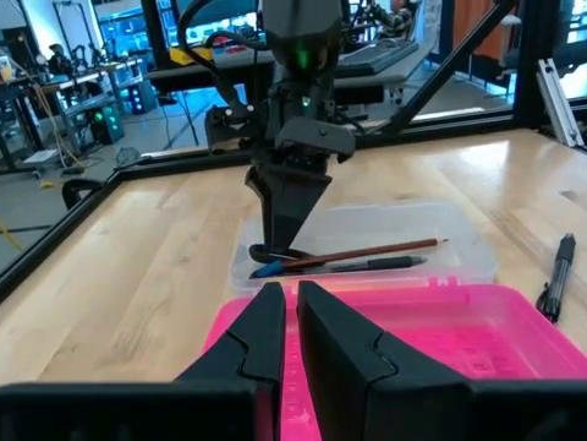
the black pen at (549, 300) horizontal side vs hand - Right
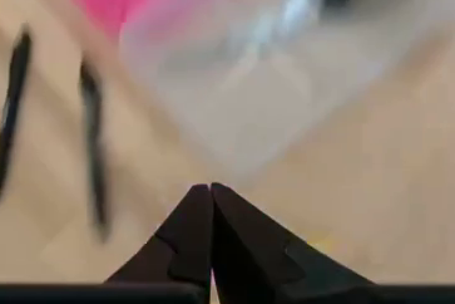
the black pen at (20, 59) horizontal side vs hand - Left
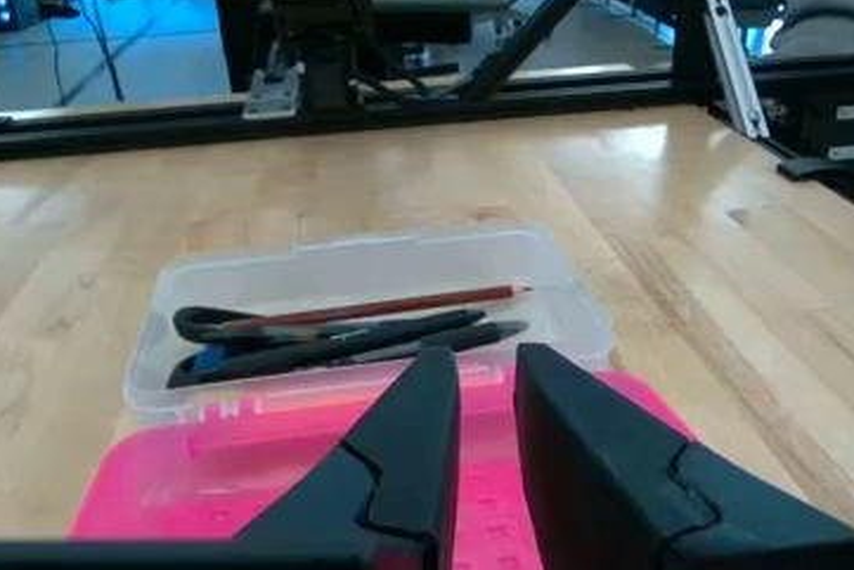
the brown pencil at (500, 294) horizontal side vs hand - Right
